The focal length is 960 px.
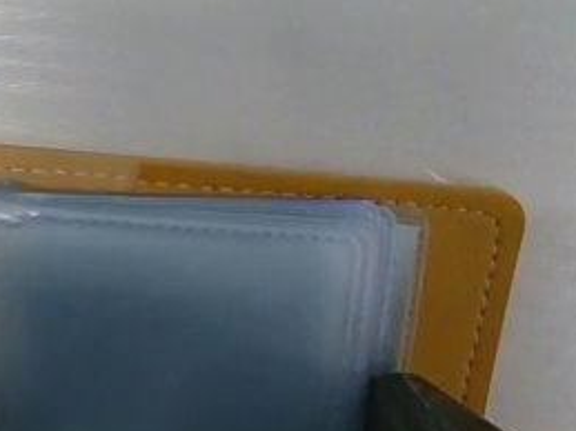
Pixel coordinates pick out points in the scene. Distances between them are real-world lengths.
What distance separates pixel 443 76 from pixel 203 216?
4.3 centimetres

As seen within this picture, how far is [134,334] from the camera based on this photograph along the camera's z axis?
0.129 meters

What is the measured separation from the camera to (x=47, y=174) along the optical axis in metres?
0.141

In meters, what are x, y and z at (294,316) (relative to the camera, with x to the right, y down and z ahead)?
(0.001, 0.014, 0.130)

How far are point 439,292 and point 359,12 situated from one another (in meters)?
0.045

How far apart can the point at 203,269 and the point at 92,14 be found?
4.1 centimetres

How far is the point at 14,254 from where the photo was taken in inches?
4.96

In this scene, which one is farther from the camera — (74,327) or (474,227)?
(474,227)

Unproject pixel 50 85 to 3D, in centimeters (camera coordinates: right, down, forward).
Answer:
(-3.5, -1.9, 13.9)

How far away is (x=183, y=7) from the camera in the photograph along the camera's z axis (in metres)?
0.138

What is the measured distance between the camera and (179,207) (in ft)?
0.425

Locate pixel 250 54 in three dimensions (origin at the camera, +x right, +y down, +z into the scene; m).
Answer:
(-0.006, -0.023, 0.141)

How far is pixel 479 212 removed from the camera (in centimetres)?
15.1

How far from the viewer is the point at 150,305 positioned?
0.128m

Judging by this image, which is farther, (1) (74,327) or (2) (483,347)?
(2) (483,347)

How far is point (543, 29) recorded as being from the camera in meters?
0.146

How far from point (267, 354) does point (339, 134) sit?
36 mm

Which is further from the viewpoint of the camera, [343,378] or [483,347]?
[483,347]

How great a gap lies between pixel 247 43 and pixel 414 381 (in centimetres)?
5.4

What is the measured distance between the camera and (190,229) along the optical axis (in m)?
0.127
